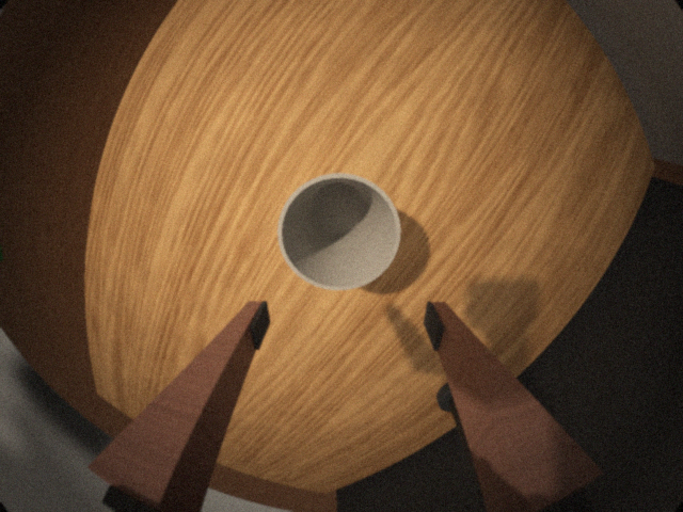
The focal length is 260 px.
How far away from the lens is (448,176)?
0.254 meters

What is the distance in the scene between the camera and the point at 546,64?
0.192m

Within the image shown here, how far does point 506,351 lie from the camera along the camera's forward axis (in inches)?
14.16

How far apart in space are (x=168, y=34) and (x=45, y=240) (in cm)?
201.9

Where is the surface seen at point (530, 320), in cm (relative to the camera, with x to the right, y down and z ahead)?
(30.6, 10.4, 33.7)

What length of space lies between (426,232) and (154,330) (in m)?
0.420

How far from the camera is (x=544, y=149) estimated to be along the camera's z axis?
238 mm

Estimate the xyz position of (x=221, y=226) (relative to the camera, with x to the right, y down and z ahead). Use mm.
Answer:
(-134, -33, 270)

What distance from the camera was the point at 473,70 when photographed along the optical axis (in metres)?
0.207

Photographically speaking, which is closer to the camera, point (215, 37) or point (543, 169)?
point (215, 37)

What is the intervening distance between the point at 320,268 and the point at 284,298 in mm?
116

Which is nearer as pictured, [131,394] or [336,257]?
[336,257]

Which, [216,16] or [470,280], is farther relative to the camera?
[470,280]

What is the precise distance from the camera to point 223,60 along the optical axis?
20.0 cm

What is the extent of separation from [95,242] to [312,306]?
13.71 inches

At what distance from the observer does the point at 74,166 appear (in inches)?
32.23

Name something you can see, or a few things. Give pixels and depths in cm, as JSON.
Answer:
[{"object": "cup", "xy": [338, 232], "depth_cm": 27.2}]

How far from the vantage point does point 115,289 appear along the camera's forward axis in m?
0.301
